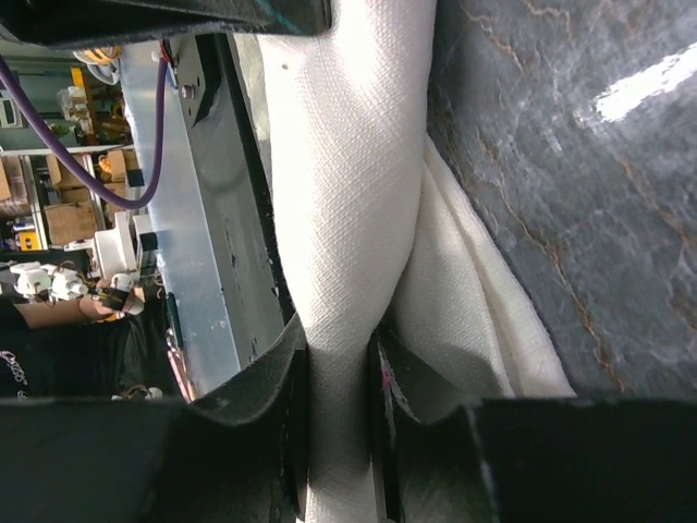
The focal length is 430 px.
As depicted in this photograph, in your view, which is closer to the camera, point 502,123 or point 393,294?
point 502,123

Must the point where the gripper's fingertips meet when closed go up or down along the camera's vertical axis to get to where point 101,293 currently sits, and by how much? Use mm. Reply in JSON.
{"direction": "down", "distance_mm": 41}

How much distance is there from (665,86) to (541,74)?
23mm

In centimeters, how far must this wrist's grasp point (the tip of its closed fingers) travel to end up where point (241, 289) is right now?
16.4

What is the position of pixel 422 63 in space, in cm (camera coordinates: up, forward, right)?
(4.7, 10.0, 1.8)

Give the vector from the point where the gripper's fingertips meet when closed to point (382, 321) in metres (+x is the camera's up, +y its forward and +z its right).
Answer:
(0.003, -0.022, 0.013)

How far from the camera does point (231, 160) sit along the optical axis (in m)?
0.267

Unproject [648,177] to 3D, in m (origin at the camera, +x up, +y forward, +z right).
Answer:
(0.014, 0.070, 0.050)

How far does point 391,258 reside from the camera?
0.359 ft

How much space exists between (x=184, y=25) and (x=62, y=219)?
3.494m

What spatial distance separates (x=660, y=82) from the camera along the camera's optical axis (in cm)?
6.6

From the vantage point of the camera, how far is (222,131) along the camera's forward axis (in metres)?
0.271

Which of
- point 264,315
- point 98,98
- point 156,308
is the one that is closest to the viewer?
point 264,315

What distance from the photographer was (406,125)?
0.100 metres

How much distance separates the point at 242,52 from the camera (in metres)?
0.219

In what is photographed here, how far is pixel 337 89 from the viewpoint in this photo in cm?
10.1

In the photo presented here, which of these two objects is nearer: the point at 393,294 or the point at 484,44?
the point at 484,44

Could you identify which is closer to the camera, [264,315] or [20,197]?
[264,315]

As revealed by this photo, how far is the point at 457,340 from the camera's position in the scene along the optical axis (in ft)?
0.354

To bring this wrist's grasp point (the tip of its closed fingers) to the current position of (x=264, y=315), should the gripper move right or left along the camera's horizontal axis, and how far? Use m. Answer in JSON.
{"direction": "left", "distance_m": 0.049}

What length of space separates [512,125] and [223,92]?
21.3 cm

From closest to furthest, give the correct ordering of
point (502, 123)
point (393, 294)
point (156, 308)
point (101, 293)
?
point (502, 123), point (393, 294), point (101, 293), point (156, 308)

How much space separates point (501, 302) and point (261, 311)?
19.1 centimetres

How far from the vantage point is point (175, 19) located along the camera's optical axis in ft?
0.350

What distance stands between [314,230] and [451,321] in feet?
0.137

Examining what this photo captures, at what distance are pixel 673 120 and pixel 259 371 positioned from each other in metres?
0.088

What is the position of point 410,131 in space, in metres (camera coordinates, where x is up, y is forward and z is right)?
(0.031, 0.101, 0.015)
